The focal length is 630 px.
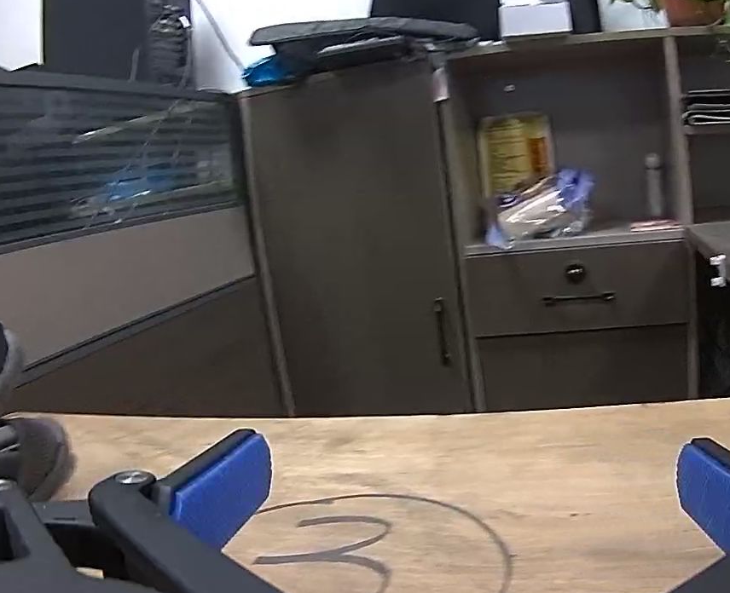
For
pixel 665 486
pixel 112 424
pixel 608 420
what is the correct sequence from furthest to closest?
1. pixel 112 424
2. pixel 608 420
3. pixel 665 486

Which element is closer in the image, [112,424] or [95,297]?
[112,424]

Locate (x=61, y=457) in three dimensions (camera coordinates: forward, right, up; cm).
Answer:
(45.6, -24.5, -12.5)

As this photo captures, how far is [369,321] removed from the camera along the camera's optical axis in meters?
1.234

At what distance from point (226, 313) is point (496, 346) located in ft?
1.682

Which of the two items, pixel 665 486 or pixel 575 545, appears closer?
pixel 575 545

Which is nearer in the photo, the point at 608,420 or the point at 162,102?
the point at 608,420

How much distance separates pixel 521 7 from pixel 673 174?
414 millimetres

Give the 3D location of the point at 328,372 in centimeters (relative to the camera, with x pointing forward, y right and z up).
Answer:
(129.9, -7.6, -15.5)

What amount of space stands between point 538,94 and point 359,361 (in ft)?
2.237

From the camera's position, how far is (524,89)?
4.260ft

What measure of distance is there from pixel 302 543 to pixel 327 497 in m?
0.050

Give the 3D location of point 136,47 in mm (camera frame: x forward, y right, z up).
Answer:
(1301, -536, 550)

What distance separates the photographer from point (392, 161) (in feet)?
3.741

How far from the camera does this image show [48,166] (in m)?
0.782

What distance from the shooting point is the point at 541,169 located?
4.233 ft

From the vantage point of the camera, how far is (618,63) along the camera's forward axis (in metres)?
1.178

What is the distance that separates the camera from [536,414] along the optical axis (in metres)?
0.429

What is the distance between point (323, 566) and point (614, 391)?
3.118 ft

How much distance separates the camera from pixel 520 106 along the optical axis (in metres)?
1.311

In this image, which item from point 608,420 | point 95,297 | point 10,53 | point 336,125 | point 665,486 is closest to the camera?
point 665,486

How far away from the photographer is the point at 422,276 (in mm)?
1168

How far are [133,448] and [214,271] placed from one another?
0.709 meters
